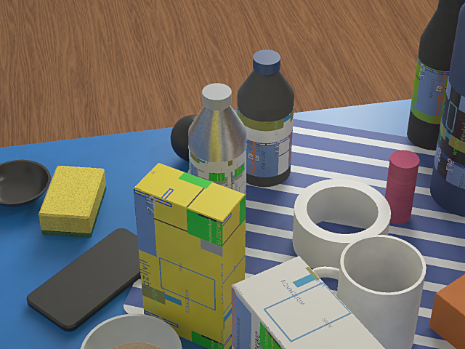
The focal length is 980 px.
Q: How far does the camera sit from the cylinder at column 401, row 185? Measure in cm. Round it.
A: From the lens, the cylinder at column 401, row 185 is about 105 cm away.
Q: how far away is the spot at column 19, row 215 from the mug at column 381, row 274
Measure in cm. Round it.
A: Between the mug at column 381, row 274 and the spot at column 19, row 215, the distance is 42 cm.
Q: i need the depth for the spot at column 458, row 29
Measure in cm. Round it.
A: From the lens, the spot at column 458, row 29 is about 99 cm away.
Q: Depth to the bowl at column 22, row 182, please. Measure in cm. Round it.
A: The distance between the lens and the bowl at column 22, row 182 is 114 cm.
